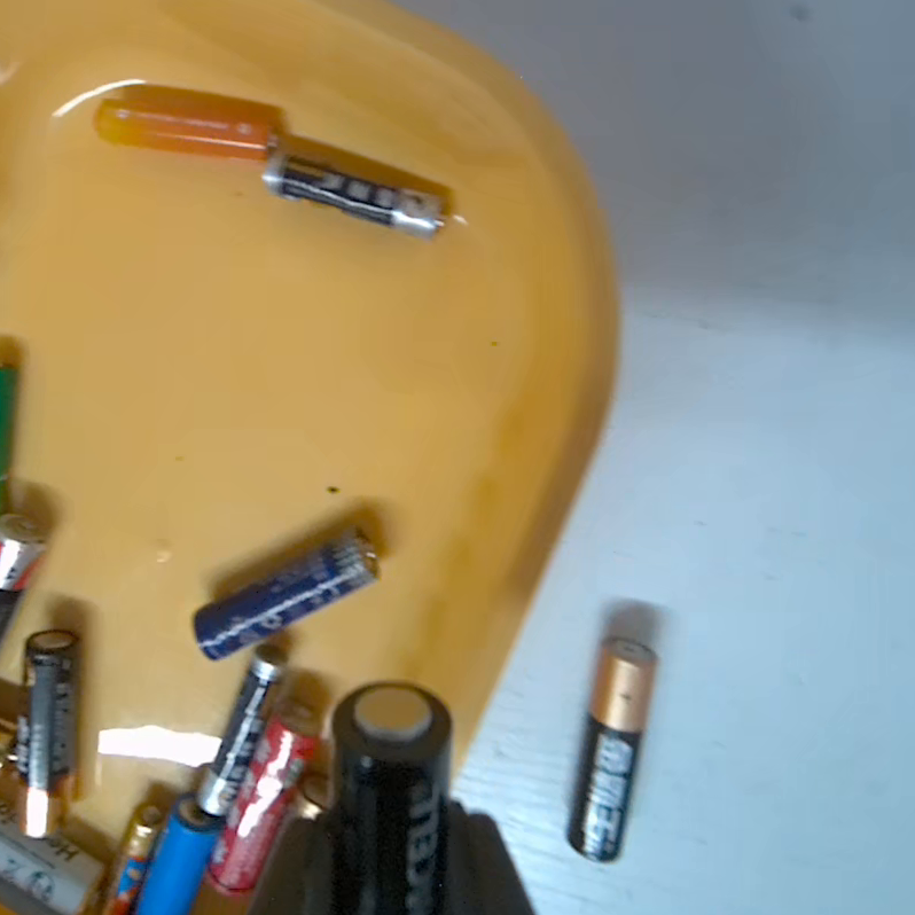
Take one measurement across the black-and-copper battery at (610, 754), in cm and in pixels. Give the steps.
Actual span ≈ 4.9 cm
Opposite edges: (592, 858), (631, 641)
Span in pixels = √((631 − 592)² + (858 − 641)²) = 220 px
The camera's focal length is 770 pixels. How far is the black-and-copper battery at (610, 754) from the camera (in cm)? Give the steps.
Depth = focal length × actual span / span in pixels = 770 × 4.9 / 220 = 17.2 cm
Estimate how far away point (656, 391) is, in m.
0.182
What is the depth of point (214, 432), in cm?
19.7
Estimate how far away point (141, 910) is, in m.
0.200
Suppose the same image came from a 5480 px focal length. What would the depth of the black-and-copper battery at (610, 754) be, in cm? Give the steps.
Depth = focal length × actual span / span in pixels = 5480 × 4.9 / 220 = 122.1 cm
